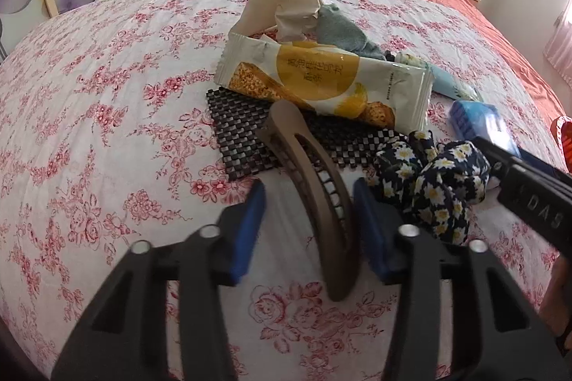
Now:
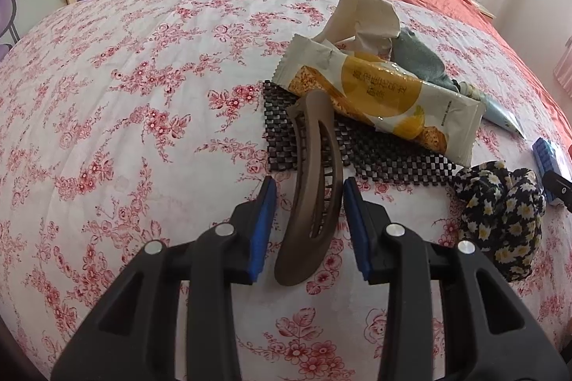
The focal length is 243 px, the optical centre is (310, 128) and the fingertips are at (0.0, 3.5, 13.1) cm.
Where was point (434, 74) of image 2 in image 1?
[351, 45]
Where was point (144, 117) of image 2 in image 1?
[95, 112]
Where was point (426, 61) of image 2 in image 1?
[344, 33]
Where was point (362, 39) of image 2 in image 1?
[283, 21]
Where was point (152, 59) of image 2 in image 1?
[108, 62]
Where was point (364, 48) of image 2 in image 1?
[285, 30]
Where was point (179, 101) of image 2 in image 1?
[122, 95]
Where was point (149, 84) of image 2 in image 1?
[103, 84]
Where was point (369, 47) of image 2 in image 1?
[293, 28]
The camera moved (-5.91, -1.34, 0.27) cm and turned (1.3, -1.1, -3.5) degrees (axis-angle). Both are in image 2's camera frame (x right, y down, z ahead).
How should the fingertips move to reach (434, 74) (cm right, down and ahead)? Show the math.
In image 1: (351, 45)
Lens distortion: too large to triangulate
Estimated depth ≈ 17.1 cm
Right of the camera ≈ 9.8 cm
Down from the camera ≈ -4.3 cm
From the fingertips = (right, down, depth) - fingertips = (9.8, -4.3, 17.1) - (0.0, 3.5, 13.1) = (9.8, -7.8, 4.0) cm
Between the fingers? no
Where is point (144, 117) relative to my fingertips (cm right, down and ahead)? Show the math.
In image 1: (95, 112)
Lens distortion: too large to triangulate
Estimated depth ≈ 14.6 cm
Right of the camera ≈ -12.1 cm
Down from the camera ≈ -0.8 cm
From the fingertips = (right, down, depth) - fingertips = (-12.1, -0.8, 14.6) - (0.0, 3.5, 13.1) = (-12.1, -4.3, 1.5) cm
Between the fingers? no
